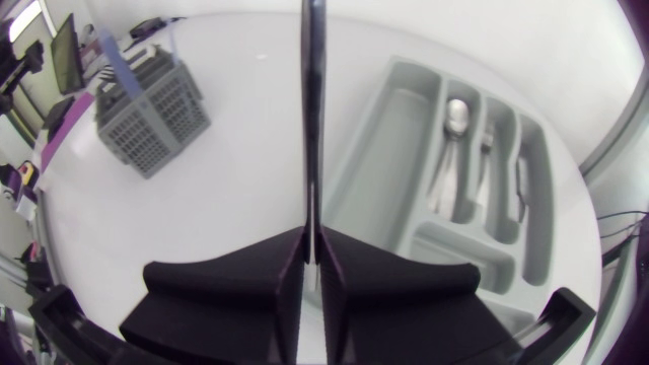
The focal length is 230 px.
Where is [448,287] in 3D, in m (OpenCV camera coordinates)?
(0.029, 0.025, 0.039)

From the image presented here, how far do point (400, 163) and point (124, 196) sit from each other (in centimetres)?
41.3

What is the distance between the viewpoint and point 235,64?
43.5cm

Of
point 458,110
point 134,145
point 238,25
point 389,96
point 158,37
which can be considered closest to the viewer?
point 134,145

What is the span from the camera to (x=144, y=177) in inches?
10.93

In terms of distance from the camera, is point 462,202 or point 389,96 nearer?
point 462,202

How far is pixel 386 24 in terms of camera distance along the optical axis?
504 millimetres

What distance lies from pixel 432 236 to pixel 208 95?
0.415 m

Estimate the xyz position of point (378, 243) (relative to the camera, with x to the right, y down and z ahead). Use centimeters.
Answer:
(6.5, 7.4, 22.1)

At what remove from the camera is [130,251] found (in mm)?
225

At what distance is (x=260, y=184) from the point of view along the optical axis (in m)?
0.271

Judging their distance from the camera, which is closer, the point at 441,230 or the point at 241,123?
the point at 441,230

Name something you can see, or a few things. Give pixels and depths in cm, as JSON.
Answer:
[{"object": "spoon", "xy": [453, 116], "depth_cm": 28.5}]

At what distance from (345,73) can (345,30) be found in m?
0.203

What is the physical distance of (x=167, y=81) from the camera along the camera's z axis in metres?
0.233

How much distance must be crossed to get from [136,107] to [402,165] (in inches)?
13.37

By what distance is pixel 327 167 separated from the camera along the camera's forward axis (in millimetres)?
277

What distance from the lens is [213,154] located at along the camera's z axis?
30.2 cm
